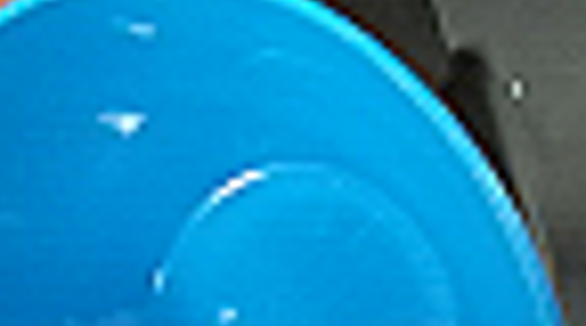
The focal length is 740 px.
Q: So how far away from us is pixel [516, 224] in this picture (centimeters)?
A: Its depth is about 13.2 centimeters.
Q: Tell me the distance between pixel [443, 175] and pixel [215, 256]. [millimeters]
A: ~83 millimeters
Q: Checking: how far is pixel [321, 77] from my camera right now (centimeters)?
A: Looks like 16.5 centimeters.
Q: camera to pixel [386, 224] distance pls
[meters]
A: The depth is 0.187 meters.
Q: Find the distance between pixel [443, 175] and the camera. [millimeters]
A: Pixel [443, 175] sits about 152 millimeters away.
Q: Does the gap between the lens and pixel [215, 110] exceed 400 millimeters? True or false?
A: False
